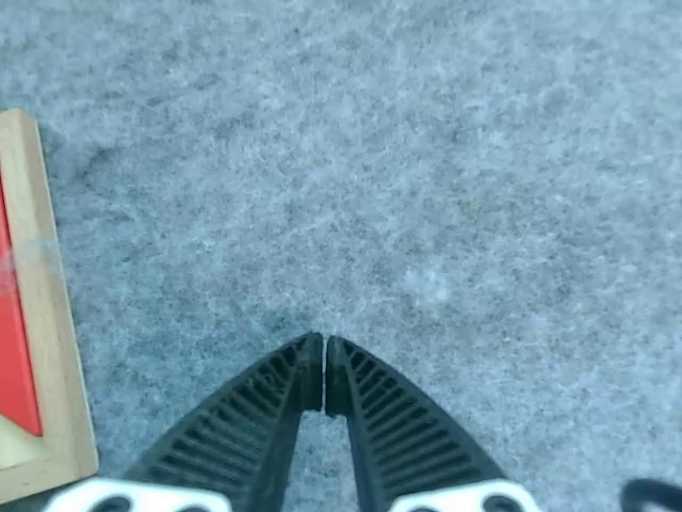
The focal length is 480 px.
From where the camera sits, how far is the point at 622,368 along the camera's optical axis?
0.425ft

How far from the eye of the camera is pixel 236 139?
0.155 meters

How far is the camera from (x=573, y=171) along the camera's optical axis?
0.455ft

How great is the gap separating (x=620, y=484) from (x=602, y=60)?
11.9 cm

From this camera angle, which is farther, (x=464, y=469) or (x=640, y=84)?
(x=640, y=84)

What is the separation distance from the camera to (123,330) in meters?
0.148

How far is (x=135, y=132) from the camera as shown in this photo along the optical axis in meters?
0.161

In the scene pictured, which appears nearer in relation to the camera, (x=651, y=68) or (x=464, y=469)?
(x=464, y=469)

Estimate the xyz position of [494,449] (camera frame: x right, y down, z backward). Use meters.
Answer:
(0.038, 0.052, -0.129)

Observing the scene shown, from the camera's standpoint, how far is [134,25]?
0.558ft

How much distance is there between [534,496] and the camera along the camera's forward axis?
0.126m

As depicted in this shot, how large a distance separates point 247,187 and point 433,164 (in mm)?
58

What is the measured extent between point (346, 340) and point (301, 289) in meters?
0.025

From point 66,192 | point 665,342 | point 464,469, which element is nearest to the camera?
point 464,469

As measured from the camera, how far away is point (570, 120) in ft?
0.464

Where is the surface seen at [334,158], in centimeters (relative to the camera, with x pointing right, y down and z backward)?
(-0.6, -3.0, -14.9)

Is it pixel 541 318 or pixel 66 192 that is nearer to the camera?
pixel 541 318

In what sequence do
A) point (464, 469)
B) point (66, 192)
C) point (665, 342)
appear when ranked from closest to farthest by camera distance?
1. point (464, 469)
2. point (665, 342)
3. point (66, 192)

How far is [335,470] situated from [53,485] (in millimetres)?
78

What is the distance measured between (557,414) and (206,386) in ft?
0.324

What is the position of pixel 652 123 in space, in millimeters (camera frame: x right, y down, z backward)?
(86, -38, -138)

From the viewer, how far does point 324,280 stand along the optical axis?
0.467 feet

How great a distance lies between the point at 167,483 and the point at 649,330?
4.84 inches
